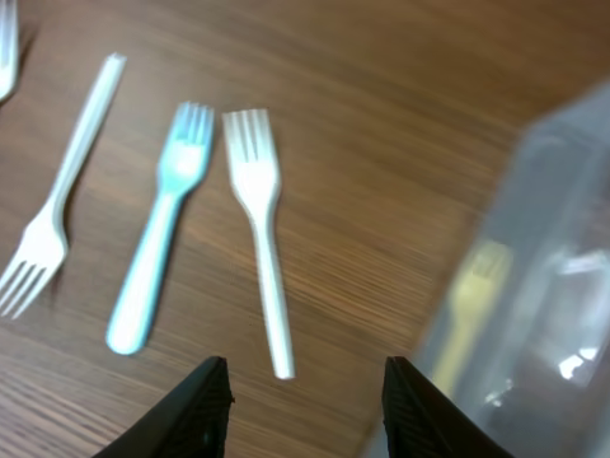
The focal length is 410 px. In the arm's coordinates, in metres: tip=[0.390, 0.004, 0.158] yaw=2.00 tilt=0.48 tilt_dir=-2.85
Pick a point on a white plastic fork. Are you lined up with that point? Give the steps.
White plastic fork: pixel (249, 140)
Where the gripper would land: (290, 288)
Error right in the image ≈ -0.026 m
Error up in the image ≈ 0.094 m
Image right, in the arm's axes = (cos(yaw), sin(yaw)) = (cos(2.00), sin(2.00)) = (-0.416, 0.909)
Image up, in the arm's axes = (-sin(yaw), cos(yaw)) = (-0.909, -0.416)
Move = error right · image right + error up · image up = -0.026 · (-0.416, 0.909) + 0.094 · (-0.909, -0.416) = (-0.075, -0.063) m
Goal = tip + move = (0.390, 0.004) + (-0.075, -0.063) = (0.315, -0.059) m
Length of the move = √((-0.075)² + (-0.063)²) = 0.098 m
Lined up (within 0.02 m)? 0.098 ≥ 0.02, so no
